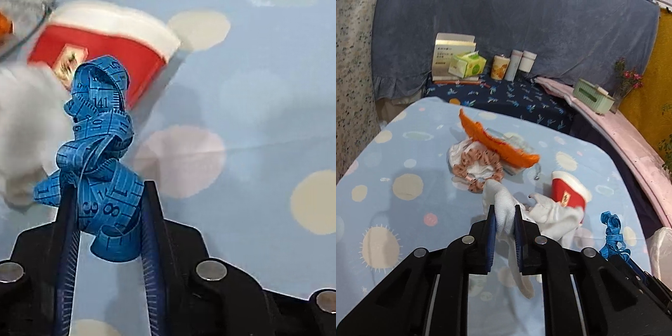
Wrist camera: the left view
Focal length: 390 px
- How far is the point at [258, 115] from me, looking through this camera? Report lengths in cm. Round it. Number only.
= 22
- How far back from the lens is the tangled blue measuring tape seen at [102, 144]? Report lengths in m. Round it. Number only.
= 0.12
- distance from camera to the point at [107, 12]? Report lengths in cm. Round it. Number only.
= 23
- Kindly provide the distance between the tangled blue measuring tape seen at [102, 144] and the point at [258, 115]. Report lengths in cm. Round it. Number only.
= 12
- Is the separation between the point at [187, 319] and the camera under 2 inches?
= no
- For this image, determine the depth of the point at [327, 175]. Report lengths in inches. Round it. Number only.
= 8
